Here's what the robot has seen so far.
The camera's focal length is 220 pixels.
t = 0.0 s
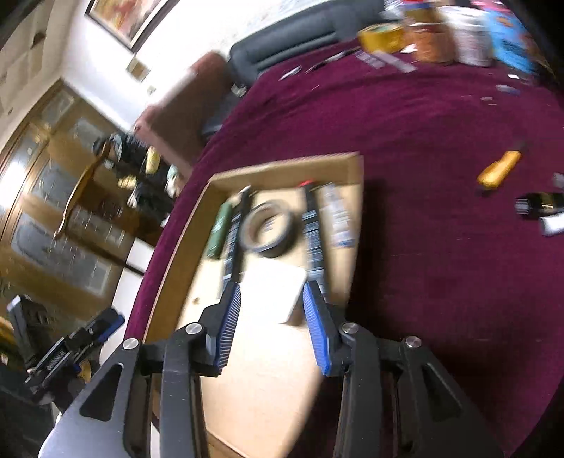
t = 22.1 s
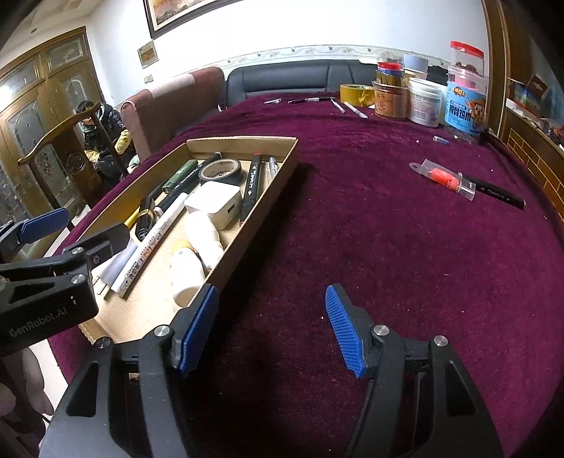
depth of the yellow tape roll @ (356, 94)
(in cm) 45.7 cm
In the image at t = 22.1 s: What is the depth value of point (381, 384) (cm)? 4.7 cm
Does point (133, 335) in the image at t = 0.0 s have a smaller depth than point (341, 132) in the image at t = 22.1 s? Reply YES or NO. YES
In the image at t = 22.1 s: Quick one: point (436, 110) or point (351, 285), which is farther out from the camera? point (436, 110)
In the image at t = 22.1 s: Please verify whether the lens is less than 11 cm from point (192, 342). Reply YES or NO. YES
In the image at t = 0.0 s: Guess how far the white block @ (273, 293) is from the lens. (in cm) 16.3 cm
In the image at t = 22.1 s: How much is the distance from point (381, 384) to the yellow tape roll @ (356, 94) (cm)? 60.8 cm
